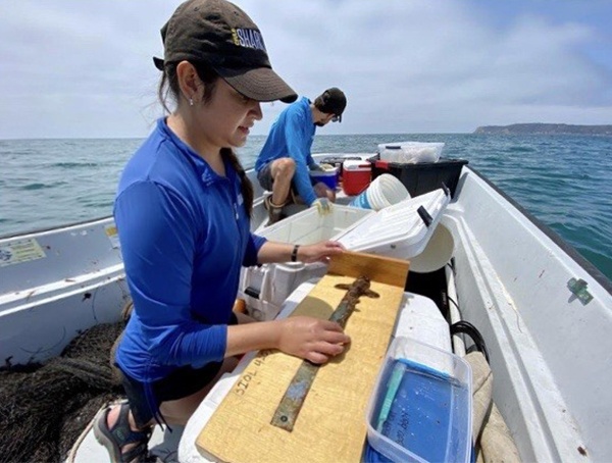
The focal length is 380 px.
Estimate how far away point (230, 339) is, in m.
0.824
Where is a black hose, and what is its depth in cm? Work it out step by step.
Pixel: (471, 333)
Endpoints: (456, 322), (490, 362)
Span in pixels = √((490 - 456)² + (362 - 322)²) = 52 px
Actual span ≈ 16.6 cm
Depth = focal length × actual span / span in pixels = 380 × 16.6 / 52 = 121.3 cm
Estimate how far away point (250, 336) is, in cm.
83.1
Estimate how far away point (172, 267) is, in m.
0.793
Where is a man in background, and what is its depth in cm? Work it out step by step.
Pixel: (297, 154)
Endpoints: (271, 223), (327, 89)
Span in pixels = √((327 - 271)² + (223 - 89)²) = 145 px
Actual span ≈ 94.9 cm
Depth = focal length × actual span / span in pixels = 380 × 94.9 / 145 = 248.7 cm
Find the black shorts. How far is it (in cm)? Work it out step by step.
Pixel: (167, 388)
Endpoints: (130, 408), (237, 323)
Span in pixels = √((237 - 130)² + (408 - 323)²) = 137 px
Actual span ≈ 35.0 cm
Depth = focal length × actual span / span in pixels = 380 × 35.0 / 137 = 97.1 cm
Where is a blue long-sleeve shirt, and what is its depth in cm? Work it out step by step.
Pixel: (180, 256)
Endpoints: (163, 119), (171, 370)
Span in pixels = √((171 - 163)² + (370 - 119)²) = 251 px
Actual span ≈ 54.4 cm
Depth = focal length × actual span / span in pixels = 380 × 54.4 / 251 = 82.4 cm
